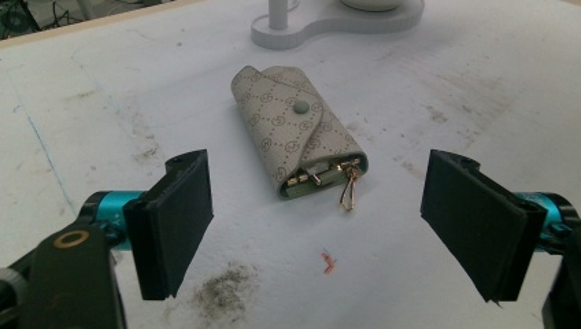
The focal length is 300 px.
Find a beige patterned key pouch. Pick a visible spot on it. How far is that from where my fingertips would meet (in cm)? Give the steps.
Where the fingertips would meet: at (316, 184), depth ≈ 11.4 cm
Beige patterned key pouch: at (313, 156), depth ≈ 17.5 cm
Ahead = object depth − fingertip depth = 17.5 − 11.4 = 6.1 cm
Right of the fingertips ≈ 0.4 cm
Down from the fingertips ≈ -1.2 cm
Total distance = √(ahead² + right² + down²) = √(6.1² + 0.4² + (-1.2)²) = 6.2 cm
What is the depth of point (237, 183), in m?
0.190
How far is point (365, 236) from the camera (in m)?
0.168
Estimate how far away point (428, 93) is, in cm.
26.9
